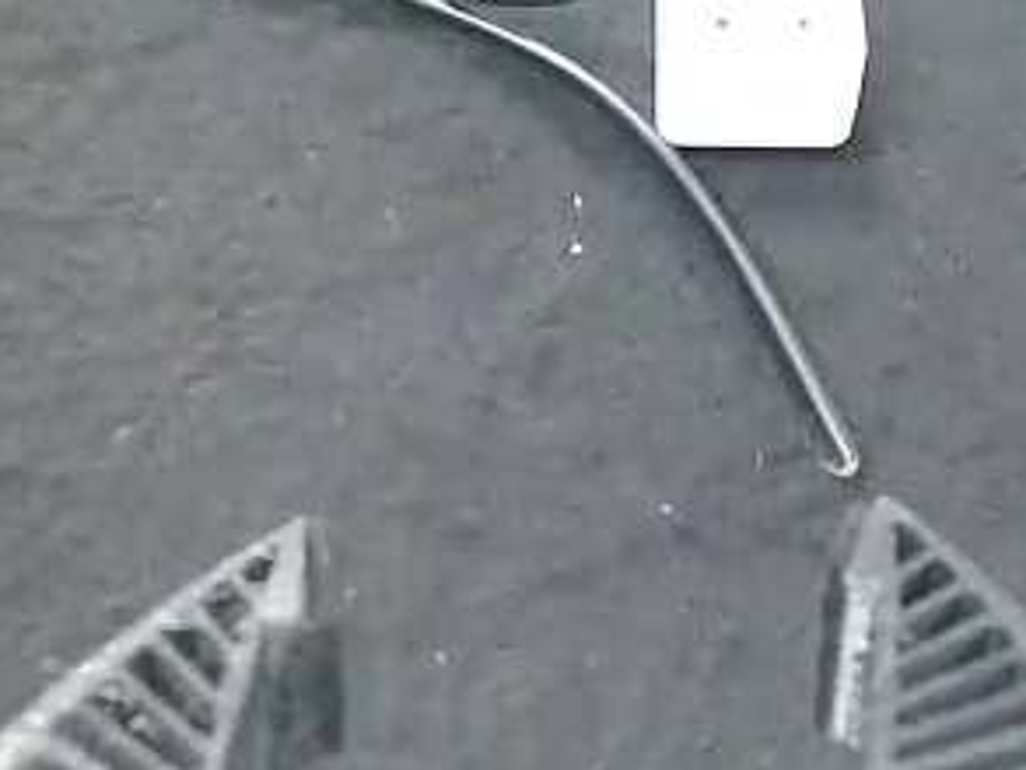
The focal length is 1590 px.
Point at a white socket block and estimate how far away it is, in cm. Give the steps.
Location: (758, 12)
Endpoints: (656, 1), (859, 1)
Size in pixels = 859 - 656 = 203 px
Actual size ~ 3.0 cm
Depth = focal length * actual size / size in pixels = 1590 * 3.0 / 203 = 23.5 cm
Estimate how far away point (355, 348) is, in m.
0.229
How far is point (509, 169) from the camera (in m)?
0.246
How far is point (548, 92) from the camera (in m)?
0.253
